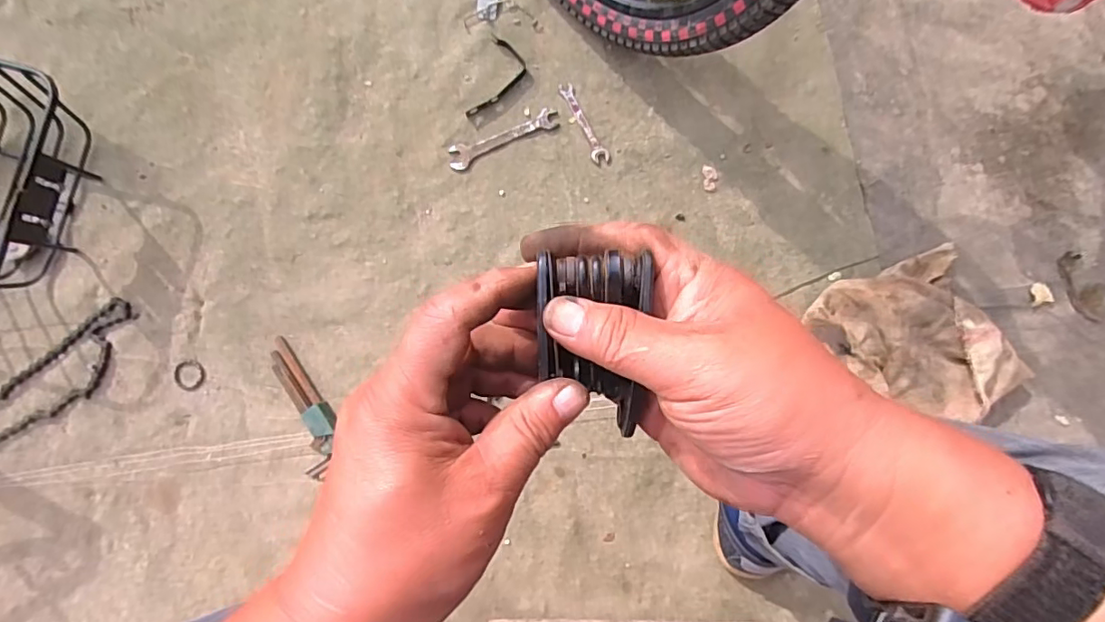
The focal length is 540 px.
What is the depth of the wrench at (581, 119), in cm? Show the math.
Edges: (561, 84), (606, 166)
True size across the view ≈ 12.2 cm
Size in pixels = √((606 − 561)² + (166 − 84)²) = 94 px
Depth = focal length × true size / size in pixels = 540 × 12.2 / 94 = 70.1 cm
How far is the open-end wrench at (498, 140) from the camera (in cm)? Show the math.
Edges: (449, 162), (558, 118)
True size across the view ≈ 15.3 cm
Size in pixels = √((558 − 449)² + (162 − 118)²) = 118 px
Depth = focal length × true size / size in pixels = 540 × 15.3 / 118 = 70.0 cm
